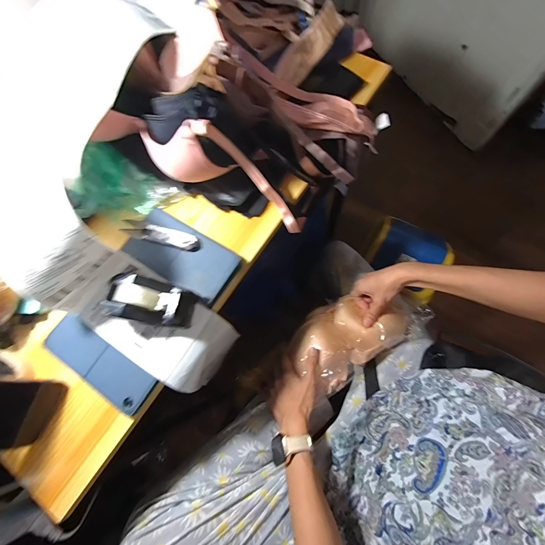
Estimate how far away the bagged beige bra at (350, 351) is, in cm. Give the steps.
Edges: (298, 373), (402, 294)
True span across the line of sight ≈ 24.1 cm
Apparent span = √((402 − 298)² + (373 − 294)²) = 131 px
Focal length ≈ 280 px
Distance = focal length × true span ÷ apparent span = 280 × 24.1 ÷ 131 = 51.5 cm
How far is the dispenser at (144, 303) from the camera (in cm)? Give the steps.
Edges: (108, 291), (192, 315)
True span across the line of sight ≈ 10.8 cm
Apparent span = √((192 − 108)² + (315 − 291)²) = 87 px
Distance = focal length × true span ÷ apparent span = 280 × 10.8 ÷ 87 = 34.8 cm
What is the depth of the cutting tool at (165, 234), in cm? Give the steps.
Edges: (121, 227), (200, 247)
True span across the line of sight ≈ 11.6 cm
Apparent span = √((200 − 121)² + (247 − 227)²) = 81 px
Distance = focal length × true span ÷ apparent span = 280 × 11.6 ÷ 81 = 40.1 cm
